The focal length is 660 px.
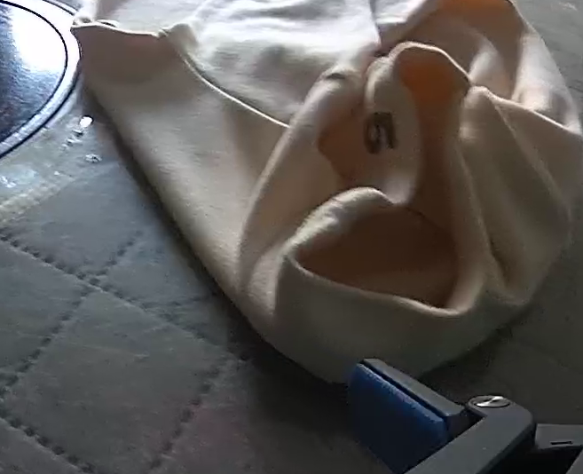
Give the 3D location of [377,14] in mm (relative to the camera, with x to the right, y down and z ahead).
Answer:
(51, -120, 347)

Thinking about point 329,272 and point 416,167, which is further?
point 416,167

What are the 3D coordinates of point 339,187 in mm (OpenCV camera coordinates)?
(16, -15, 211)

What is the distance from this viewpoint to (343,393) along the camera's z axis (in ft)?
0.63

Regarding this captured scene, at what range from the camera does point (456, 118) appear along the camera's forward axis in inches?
7.89

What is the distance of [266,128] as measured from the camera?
0.823 ft

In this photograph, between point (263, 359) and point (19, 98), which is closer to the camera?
point (263, 359)

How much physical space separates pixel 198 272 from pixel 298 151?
5.2cm

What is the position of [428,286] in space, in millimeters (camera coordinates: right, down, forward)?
(42, 15, 198)

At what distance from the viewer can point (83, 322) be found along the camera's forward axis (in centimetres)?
19.5

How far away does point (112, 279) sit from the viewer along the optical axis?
0.21 m

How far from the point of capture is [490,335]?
216 millimetres

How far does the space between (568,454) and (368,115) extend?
144mm

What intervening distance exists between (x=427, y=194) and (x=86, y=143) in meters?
0.14

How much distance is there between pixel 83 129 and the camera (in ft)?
0.89

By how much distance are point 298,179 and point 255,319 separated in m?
0.05

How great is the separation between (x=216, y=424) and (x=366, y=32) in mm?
210

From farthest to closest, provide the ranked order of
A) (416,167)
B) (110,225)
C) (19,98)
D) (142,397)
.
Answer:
(19,98) > (110,225) > (416,167) > (142,397)

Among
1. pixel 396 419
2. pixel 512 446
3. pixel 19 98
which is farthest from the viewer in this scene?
pixel 19 98

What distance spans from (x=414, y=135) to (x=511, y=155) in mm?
36

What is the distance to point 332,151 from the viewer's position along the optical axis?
0.22m

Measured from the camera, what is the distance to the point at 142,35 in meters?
0.28

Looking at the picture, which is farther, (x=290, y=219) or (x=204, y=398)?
(x=290, y=219)
